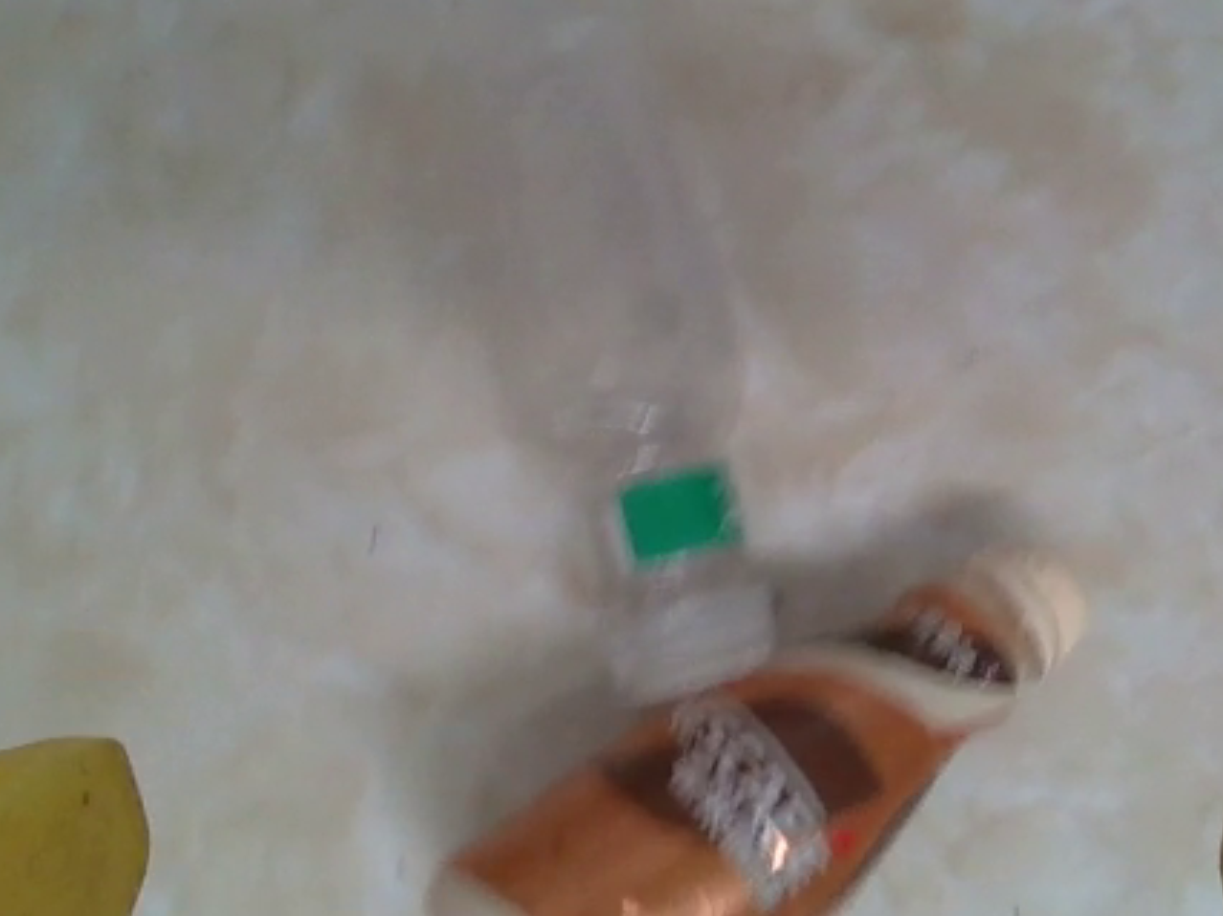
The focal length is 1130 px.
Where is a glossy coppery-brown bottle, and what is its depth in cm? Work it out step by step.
Position in the image: (753, 828)
Edges: (704, 694), (848, 891)
Apparent size = √((848 - 704)² + (891 - 694)²) = 244 px
True size ≈ 5.0 cm
Distance = focal length × true size / apparent size = 1130 × 5.0 / 244 = 23.2 cm
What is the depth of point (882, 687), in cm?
25.0
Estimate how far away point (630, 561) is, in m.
0.26
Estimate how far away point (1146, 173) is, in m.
0.34
